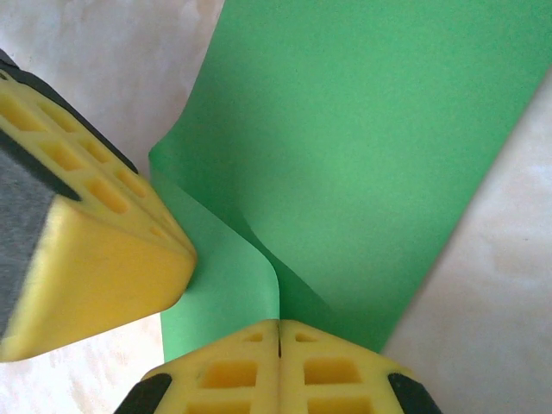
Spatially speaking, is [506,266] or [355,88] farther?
[355,88]

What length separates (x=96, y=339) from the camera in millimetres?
131

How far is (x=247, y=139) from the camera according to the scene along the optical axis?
0.110 meters

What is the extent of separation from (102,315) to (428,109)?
0.299ft

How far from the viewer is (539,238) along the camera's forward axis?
0.072m

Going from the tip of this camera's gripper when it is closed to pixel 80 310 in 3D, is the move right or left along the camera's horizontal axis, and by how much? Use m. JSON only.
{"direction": "left", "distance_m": 0.041}

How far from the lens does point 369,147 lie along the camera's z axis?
0.091 meters

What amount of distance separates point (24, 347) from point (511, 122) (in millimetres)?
112

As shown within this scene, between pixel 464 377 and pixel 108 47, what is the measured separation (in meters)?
0.178

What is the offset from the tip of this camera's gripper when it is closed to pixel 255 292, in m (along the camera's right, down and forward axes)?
(-0.007, -0.011, 0.007)

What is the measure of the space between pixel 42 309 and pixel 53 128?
1.59 inches

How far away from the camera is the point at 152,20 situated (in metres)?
0.139

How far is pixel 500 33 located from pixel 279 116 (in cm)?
6.0

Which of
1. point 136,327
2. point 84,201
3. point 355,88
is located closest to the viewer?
point 84,201

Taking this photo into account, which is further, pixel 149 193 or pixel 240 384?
pixel 149 193

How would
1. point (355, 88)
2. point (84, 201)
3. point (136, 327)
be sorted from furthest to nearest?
point (136, 327), point (355, 88), point (84, 201)

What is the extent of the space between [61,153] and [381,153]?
0.077m

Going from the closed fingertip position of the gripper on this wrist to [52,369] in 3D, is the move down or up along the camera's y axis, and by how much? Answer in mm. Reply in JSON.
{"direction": "down", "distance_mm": 32}

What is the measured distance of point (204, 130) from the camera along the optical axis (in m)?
0.118

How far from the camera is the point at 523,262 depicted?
7.3cm

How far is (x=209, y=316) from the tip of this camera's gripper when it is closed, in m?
0.025

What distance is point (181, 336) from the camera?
110 mm

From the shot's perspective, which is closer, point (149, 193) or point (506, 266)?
point (506, 266)

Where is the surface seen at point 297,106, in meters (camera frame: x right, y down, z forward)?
(0.007, -0.032, 0.103)

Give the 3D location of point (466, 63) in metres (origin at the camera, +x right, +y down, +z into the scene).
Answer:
(0.047, -0.036, 0.083)

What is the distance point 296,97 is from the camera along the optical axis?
0.103 m

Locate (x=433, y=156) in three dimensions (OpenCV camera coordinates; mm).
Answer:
(39, -13, 84)
